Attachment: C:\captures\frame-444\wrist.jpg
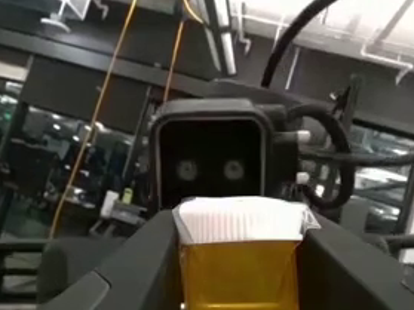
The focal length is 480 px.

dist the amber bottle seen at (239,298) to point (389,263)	0.1 feet
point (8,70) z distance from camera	17.2 feet
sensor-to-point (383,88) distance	17.5 feet
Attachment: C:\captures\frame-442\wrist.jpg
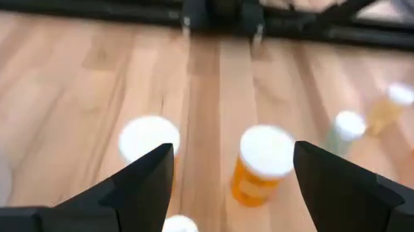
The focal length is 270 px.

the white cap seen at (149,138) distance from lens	0.7 feet
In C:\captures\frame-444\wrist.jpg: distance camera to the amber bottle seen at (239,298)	0.3 feet
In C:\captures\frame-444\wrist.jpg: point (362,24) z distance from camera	15.2 feet
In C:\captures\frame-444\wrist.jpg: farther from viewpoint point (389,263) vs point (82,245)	point (82,245)
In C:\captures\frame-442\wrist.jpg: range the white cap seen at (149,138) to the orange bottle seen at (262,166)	0.3 feet
